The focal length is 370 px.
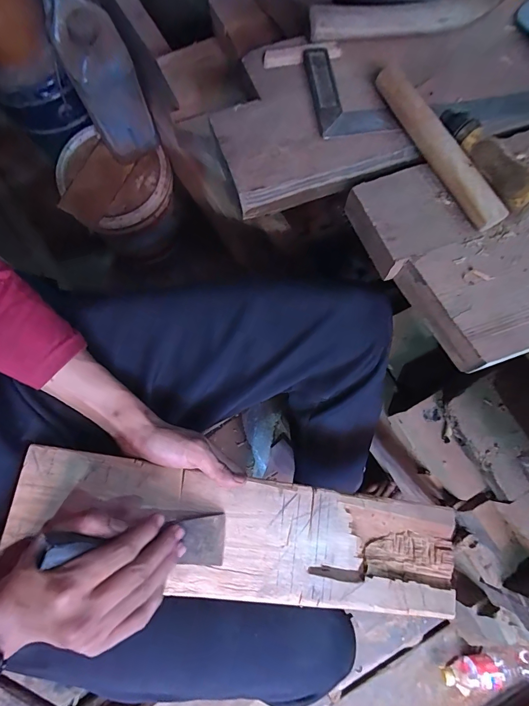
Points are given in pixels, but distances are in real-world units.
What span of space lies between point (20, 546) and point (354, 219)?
44.8 centimetres

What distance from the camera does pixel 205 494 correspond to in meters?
0.373

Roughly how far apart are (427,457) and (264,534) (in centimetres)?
23.4

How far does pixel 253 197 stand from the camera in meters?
0.389

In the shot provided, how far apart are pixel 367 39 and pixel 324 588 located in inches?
23.25

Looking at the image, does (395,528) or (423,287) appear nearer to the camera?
(423,287)

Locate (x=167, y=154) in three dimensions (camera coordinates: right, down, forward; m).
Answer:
(-0.234, -0.473, 0.919)

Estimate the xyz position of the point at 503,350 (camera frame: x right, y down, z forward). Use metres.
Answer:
(0.205, -0.001, 0.332)

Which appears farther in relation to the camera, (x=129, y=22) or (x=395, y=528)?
(x=129, y=22)

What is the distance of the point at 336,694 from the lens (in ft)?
2.655

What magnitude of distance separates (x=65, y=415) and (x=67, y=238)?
108.3cm

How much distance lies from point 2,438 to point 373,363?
391 millimetres

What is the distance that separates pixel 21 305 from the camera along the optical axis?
1.155 feet

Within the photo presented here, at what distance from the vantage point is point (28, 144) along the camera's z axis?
1.104 metres

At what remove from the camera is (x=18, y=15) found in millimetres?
796

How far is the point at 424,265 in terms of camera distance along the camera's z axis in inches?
14.08

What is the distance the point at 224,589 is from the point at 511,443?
34.4cm

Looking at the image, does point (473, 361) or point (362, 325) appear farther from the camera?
point (362, 325)

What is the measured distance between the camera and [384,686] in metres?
0.799

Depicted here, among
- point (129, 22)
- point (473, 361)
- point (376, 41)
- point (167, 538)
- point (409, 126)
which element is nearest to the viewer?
point (167, 538)

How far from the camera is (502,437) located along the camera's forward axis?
1.381ft

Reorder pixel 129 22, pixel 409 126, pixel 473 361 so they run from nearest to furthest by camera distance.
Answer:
pixel 473 361, pixel 409 126, pixel 129 22

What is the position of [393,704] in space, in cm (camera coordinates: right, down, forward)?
(28.4, 77.8, 78.9)
